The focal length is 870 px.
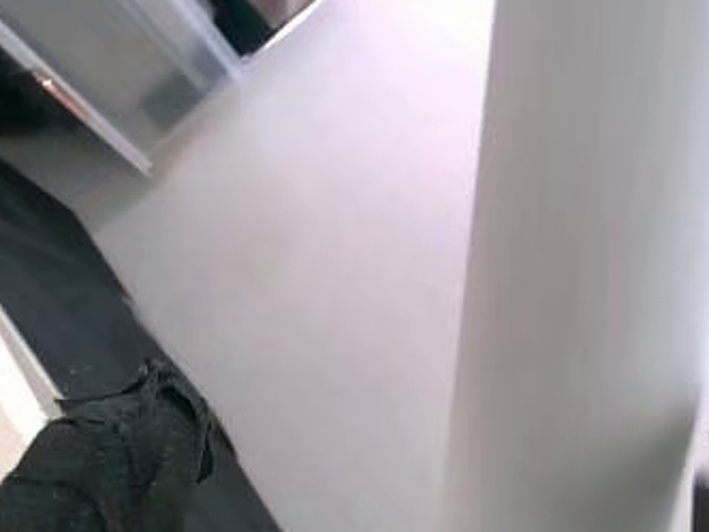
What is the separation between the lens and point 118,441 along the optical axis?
8.0 cm

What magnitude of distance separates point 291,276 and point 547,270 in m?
0.756

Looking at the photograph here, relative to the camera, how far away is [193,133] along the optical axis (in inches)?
36.23

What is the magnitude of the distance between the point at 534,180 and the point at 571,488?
34 mm

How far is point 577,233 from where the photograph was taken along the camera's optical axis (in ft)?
0.277

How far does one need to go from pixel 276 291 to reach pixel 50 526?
77.3 centimetres

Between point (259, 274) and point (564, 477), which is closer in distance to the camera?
point (564, 477)

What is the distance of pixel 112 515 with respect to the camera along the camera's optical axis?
7.4 centimetres

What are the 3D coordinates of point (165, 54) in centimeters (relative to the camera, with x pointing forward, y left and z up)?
(85.1, 17.7, 19.9)

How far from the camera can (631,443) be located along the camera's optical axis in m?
0.091

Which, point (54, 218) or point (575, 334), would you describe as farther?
point (54, 218)

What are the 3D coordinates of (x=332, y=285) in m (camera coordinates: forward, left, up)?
(0.825, 0.019, -0.020)

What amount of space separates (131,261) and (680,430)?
33.00 inches

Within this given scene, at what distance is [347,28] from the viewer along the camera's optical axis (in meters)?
0.909

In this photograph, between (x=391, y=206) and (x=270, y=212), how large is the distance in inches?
4.84

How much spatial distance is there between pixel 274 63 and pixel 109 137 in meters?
0.188

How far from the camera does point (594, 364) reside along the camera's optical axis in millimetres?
88

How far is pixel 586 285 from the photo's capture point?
8.6 centimetres

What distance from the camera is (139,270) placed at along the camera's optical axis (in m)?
0.885

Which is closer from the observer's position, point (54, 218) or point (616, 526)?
point (616, 526)

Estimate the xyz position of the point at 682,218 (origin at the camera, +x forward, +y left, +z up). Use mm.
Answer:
(83, -32, 5)
